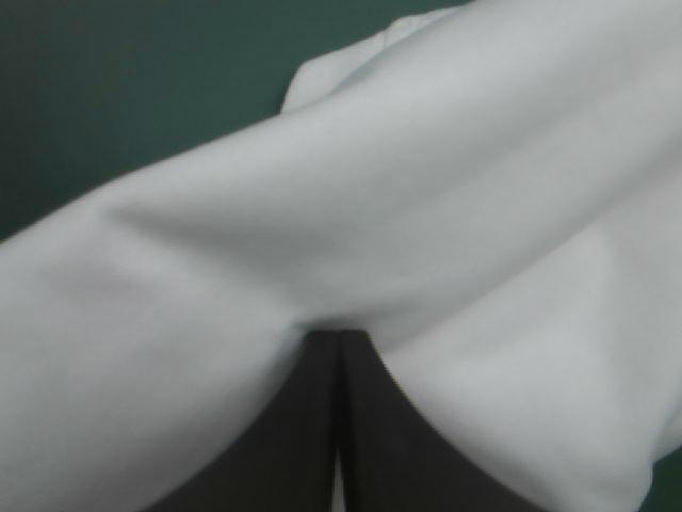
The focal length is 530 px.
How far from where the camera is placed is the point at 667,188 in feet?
0.44

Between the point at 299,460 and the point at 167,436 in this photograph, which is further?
the point at 167,436

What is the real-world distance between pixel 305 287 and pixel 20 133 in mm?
67

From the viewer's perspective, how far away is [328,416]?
8.3 centimetres

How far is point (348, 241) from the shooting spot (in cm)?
11.3

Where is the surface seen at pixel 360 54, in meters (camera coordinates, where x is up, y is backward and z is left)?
(0.041, -0.123, -0.006)

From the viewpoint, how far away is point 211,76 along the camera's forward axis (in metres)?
0.12

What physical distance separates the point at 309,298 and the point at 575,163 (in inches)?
2.74

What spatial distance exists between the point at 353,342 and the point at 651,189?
8.6cm

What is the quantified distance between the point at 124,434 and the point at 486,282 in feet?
0.28

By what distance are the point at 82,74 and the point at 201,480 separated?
0.09 metres

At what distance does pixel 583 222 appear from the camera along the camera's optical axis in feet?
0.43

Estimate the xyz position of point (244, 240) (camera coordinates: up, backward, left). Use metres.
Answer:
(-0.002, -0.107, 0.019)

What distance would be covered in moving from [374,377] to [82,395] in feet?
0.18

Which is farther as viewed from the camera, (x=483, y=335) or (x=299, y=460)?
(x=483, y=335)

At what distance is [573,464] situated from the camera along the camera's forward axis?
0.413ft

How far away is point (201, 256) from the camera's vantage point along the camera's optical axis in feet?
0.35

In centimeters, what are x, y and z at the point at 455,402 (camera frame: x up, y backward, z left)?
(-4.0, -12.2, -2.7)

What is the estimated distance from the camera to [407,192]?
11.3 centimetres

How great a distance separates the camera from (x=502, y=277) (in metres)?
0.13

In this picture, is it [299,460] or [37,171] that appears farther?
[37,171]
